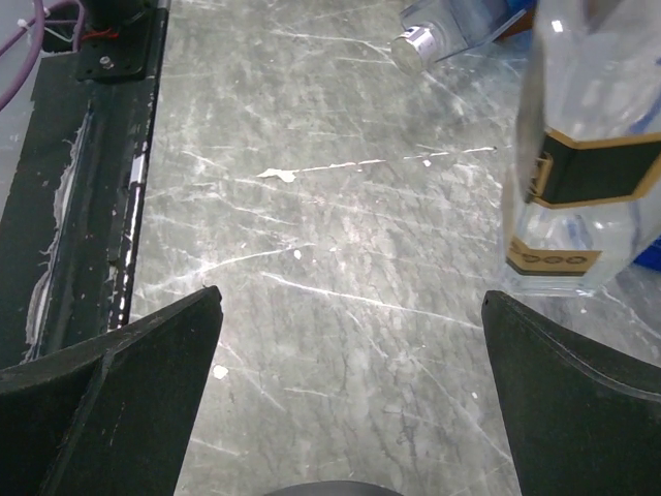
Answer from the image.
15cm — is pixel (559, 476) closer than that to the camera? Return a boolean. true
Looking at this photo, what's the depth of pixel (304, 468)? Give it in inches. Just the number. 11.6
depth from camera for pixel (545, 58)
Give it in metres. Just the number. 0.130
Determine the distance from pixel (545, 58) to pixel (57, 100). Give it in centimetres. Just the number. 49.3
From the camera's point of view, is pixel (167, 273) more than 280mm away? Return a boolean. true
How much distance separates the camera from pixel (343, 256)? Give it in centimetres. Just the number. 36.4
